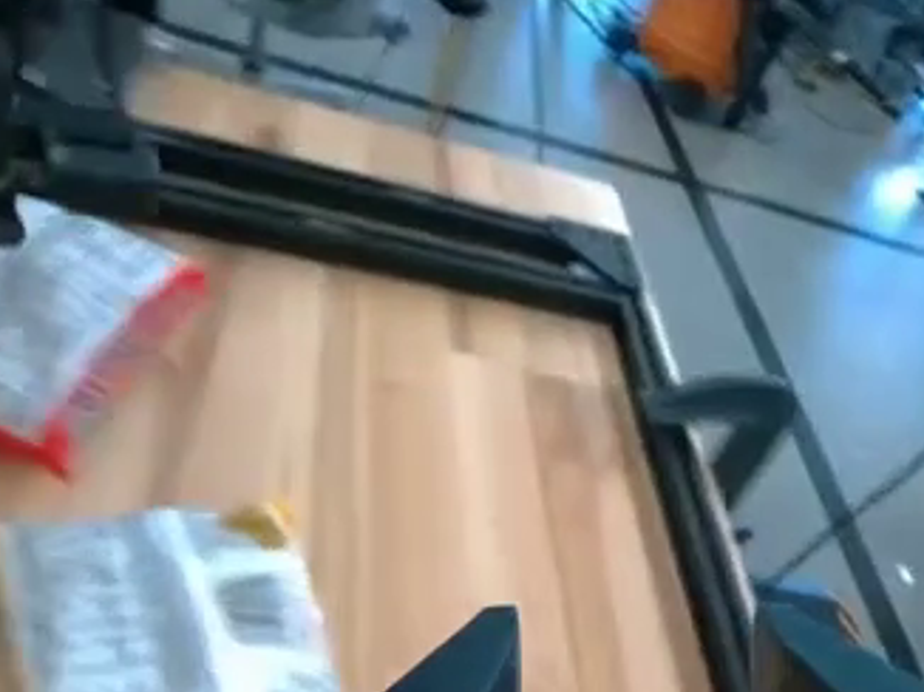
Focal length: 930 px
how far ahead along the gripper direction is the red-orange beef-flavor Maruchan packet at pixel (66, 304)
Still 0.274 m.

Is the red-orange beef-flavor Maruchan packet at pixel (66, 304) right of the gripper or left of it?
The red-orange beef-flavor Maruchan packet at pixel (66, 304)? left.

